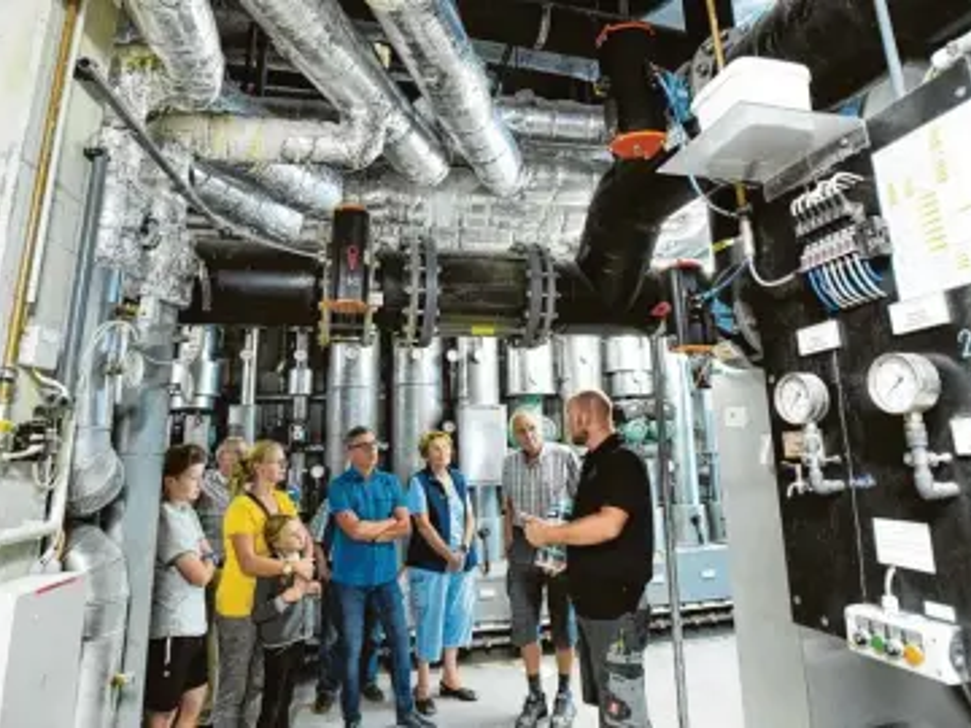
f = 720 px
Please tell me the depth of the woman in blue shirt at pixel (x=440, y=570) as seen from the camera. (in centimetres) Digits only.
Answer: 452.1
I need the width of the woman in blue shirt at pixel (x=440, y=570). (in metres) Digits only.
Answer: 0.428
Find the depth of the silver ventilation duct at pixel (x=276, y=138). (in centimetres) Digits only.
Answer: 326.7
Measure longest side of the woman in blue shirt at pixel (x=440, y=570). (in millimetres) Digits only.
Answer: 1776
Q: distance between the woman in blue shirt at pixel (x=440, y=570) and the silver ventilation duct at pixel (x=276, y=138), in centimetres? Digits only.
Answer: 270.5
